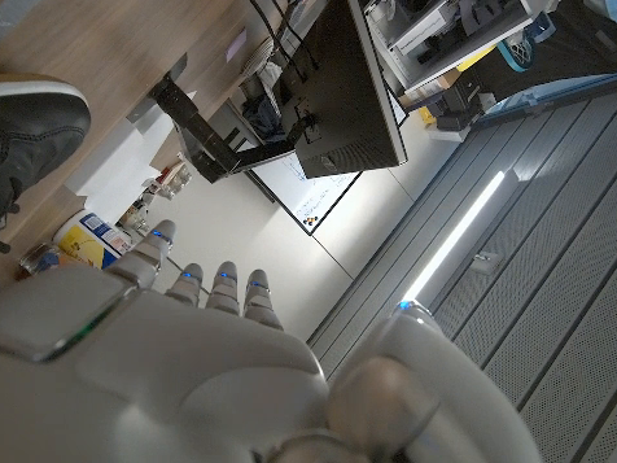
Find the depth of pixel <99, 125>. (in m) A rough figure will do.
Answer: 0.37m.
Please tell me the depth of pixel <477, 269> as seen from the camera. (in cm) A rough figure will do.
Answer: 176cm.
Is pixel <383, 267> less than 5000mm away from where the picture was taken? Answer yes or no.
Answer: Yes.
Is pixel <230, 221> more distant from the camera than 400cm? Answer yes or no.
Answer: No.
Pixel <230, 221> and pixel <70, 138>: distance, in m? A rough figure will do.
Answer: 1.98m.
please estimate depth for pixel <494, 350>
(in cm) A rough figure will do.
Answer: 142cm.
